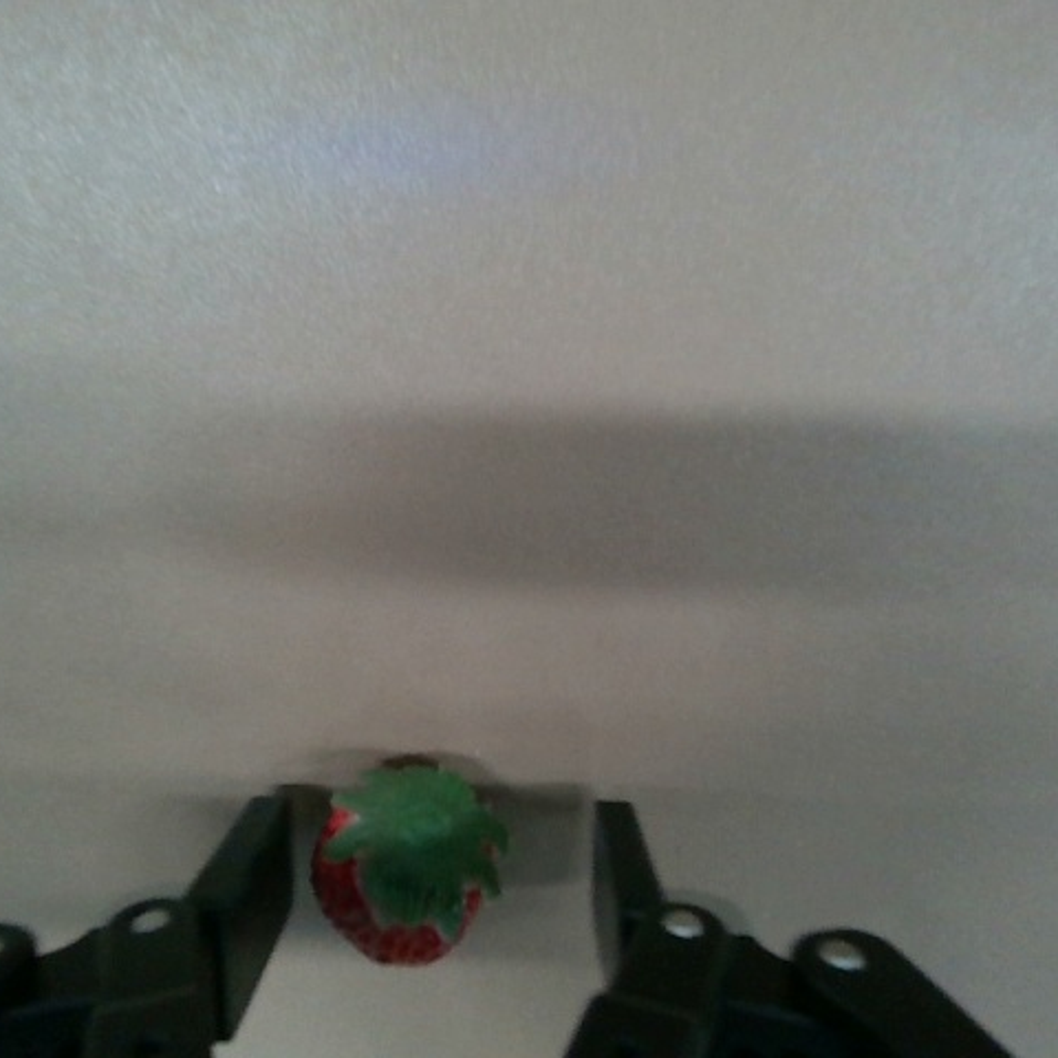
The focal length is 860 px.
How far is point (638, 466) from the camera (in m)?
0.143
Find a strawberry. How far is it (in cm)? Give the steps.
Position in the image: (406, 849)
Edge pixels: (337, 927), (472, 792)
Size in the image = sqrt((472 - 337)^2 + (927 - 792)^2) = 191 px
True size: about 3.0 cm
Depth = focal length * true size / size in the image = 860 * 3.0 / 191 = 13.5 cm
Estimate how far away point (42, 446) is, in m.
0.139
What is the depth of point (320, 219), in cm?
13.2
